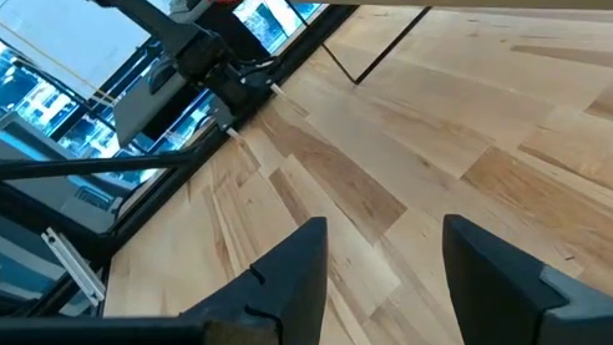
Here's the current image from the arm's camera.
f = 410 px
Operator: Need to know if the point at [231, 262] is further from the camera than the point at [256, 135].
Robot: No.
Operator: Need to know if the point at [226, 100] is further from the camera than the point at [437, 26].
Robot: Yes.
Operator: Need to know if the point at [455, 243] is further from the camera than the point at [239, 145].
Robot: No.
